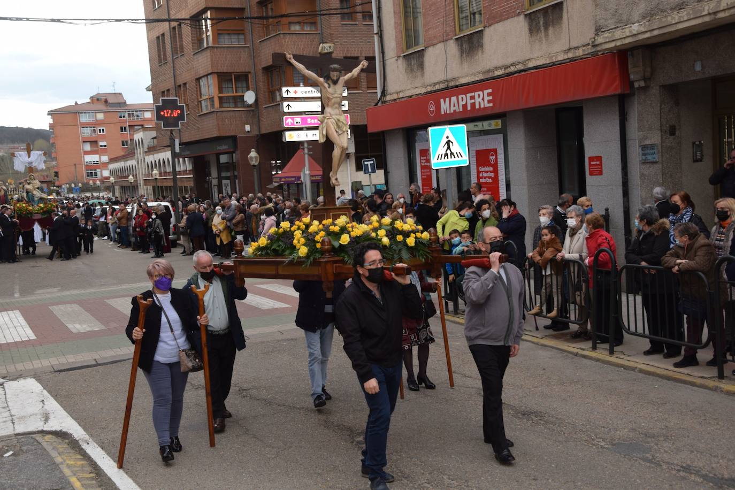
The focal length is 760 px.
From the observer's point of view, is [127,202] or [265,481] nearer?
[265,481]

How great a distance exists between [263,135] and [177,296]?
113 ft

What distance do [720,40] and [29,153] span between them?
142 ft

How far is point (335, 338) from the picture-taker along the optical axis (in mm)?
11438

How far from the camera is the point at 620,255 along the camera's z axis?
14367mm

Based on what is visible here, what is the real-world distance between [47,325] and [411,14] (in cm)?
1250

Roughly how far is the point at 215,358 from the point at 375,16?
16.6 metres

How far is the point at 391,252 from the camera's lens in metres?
7.14

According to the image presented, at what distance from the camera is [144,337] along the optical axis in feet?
21.6

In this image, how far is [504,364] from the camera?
6.34 meters

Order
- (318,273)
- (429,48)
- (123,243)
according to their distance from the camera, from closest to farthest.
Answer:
1. (318,273)
2. (429,48)
3. (123,243)

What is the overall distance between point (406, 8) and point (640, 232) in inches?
516

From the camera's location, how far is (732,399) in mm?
7547

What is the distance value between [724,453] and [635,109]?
870 centimetres

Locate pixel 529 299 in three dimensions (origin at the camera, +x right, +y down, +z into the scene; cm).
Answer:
(241, 81, 1128)

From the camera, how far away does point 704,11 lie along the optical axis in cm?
1080

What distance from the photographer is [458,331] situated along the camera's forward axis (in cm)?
1169

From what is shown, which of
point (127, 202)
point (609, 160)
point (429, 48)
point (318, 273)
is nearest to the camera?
point (318, 273)

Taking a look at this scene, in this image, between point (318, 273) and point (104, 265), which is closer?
point (318, 273)

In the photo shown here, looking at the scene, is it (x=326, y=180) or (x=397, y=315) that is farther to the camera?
(x=326, y=180)

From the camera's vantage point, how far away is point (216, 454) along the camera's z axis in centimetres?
680

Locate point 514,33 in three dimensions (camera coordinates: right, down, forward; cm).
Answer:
(320, -461, 1656)

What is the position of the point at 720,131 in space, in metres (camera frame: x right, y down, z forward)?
(6.31, -2.02, 13.58)
